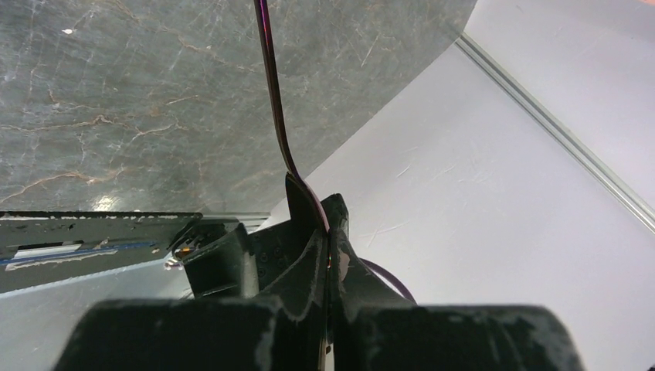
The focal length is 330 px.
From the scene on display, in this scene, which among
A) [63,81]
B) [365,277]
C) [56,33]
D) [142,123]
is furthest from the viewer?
[142,123]

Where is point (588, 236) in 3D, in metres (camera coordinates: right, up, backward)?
(0.649, -0.128, -0.840)

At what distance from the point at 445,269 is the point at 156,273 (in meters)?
0.691

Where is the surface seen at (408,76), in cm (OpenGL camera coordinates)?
(19.1, 27.8, -84.5)

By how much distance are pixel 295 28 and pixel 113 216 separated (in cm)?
29.9

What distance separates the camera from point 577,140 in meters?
0.844

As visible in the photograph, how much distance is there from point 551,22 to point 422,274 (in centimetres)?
63.9

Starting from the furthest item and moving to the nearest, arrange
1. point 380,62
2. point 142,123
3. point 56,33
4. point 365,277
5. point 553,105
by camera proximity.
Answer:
point 553,105 > point 380,62 > point 142,123 > point 56,33 > point 365,277

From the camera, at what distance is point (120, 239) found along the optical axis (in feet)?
1.456

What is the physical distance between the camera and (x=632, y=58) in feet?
1.877

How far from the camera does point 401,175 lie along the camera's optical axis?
36.30 inches

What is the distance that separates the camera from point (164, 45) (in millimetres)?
253

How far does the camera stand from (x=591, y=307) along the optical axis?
2.692 feet

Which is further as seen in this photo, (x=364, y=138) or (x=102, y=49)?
(x=364, y=138)

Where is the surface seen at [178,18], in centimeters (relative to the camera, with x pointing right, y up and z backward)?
(-11.3, 12.3, -24.4)

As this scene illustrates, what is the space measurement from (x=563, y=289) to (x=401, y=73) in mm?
678

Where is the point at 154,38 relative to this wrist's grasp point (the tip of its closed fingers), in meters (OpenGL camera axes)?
(-0.129, 0.127, -0.094)

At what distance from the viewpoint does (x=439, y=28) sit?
2.313 ft

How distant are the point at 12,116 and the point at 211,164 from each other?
9.88 inches

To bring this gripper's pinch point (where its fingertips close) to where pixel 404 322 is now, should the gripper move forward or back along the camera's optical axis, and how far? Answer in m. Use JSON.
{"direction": "back", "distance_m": 0.117}

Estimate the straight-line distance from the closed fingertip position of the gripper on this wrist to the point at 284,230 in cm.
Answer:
9.3

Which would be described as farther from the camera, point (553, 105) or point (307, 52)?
point (553, 105)

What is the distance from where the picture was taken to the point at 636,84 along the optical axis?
0.605m

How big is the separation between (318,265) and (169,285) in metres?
0.814

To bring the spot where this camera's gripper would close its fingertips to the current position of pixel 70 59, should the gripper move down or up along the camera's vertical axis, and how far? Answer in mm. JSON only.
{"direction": "up", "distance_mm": 100}

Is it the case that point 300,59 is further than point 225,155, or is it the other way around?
point 225,155

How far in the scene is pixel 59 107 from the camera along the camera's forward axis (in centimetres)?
23.2
